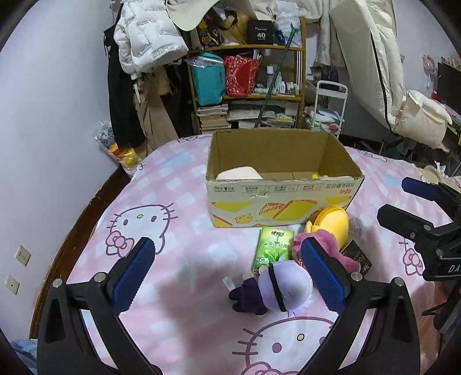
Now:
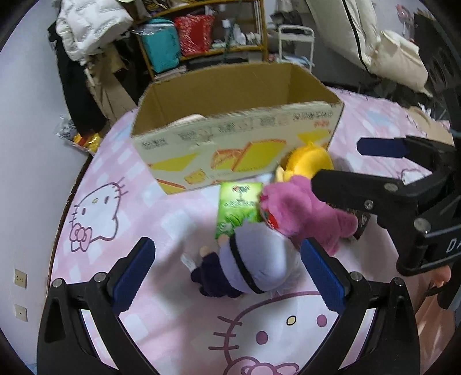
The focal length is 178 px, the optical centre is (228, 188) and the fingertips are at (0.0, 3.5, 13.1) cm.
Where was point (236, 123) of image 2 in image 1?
[287, 186]
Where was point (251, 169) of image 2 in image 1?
[287, 219]
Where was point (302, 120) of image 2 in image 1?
[332, 188]
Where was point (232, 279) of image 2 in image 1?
[266, 297]
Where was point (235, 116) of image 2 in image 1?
[288, 182]
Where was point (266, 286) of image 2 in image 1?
[290, 306]
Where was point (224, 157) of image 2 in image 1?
[271, 208]
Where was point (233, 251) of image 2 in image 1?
[271, 277]
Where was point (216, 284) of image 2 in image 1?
[252, 301]
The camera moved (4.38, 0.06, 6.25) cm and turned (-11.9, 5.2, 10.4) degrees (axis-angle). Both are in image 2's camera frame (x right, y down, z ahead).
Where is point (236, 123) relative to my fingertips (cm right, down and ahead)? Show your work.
Match in image 1: (287, 186)
Lens distortion: too large to triangulate
Depth ≈ 16.1 cm
Right of the camera ≈ 0.8 cm
Down from the camera ≈ -6.1 cm
Offset = (right, down, depth) - fingertips = (0.8, -6.1, 16.1) - (0.0, 3.5, 13.1) = (0.8, -9.6, 3.0) cm
Between the fingers? no
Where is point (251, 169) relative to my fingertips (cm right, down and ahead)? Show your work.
Match in image 1: (287, 219)
Lens distortion: too large to triangulate
Depth ≈ 23.0 cm
Right of the camera = (x - centre x) · depth / focal length = (251 - 228) · 23.0 / 178 = 3.0 cm
Down from the camera = (y - centre y) · depth / focal length = (169 - 188) · 23.0 / 178 = -2.5 cm
Offset = (right, down, depth) - fingertips = (3.0, -2.5, 23.0) - (0.0, 3.5, 13.1) = (3.0, -6.0, 9.9) cm
Between the fingers? no
